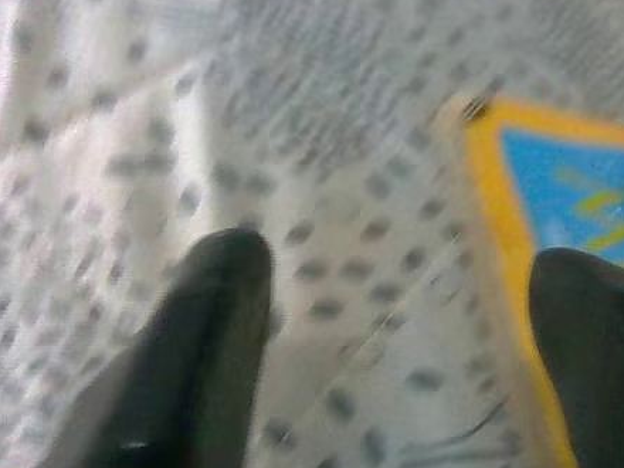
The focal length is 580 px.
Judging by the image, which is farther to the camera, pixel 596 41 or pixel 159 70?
pixel 596 41

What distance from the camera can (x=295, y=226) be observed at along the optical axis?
0.147 meters

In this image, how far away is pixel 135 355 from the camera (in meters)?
0.068

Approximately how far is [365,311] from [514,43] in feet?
0.421

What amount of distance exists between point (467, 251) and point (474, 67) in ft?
0.249

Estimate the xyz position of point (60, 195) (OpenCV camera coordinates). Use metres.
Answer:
(-0.058, -0.009, 0.139)

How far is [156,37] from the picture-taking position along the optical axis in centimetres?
16.8

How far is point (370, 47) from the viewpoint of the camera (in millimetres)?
187

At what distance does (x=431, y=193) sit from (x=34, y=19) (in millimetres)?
118

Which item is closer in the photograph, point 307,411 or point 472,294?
point 307,411

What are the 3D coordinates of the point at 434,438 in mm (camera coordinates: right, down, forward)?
(27, 46, 127)

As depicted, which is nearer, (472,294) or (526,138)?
(472,294)

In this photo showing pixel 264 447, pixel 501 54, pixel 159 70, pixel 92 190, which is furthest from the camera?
pixel 501 54

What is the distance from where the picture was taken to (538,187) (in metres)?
0.169

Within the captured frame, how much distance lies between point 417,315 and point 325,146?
54mm

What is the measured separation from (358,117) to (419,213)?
0.116ft

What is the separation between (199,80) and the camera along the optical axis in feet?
0.539

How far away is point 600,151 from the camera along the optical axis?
0.609ft

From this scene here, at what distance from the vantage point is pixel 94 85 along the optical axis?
156mm

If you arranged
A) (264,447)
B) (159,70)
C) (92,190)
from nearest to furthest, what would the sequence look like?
(264,447)
(92,190)
(159,70)

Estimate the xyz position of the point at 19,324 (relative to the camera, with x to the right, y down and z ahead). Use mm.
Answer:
(-59, 18, 124)

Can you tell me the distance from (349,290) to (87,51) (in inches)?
3.76

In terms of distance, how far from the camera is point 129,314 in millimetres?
128
